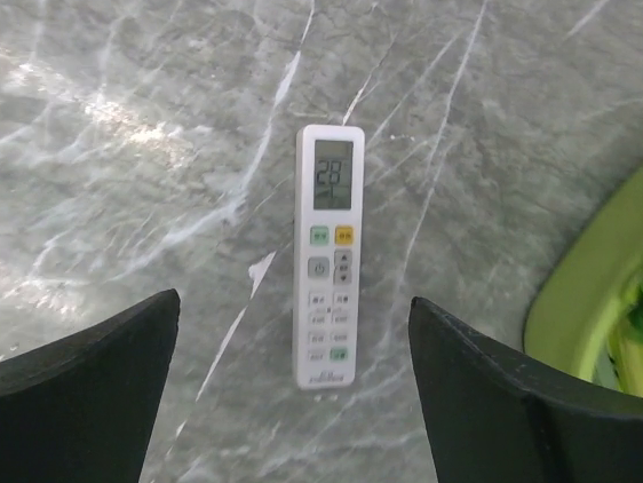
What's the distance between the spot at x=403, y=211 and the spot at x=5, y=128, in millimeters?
221
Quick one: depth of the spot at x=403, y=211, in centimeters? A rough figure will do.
28
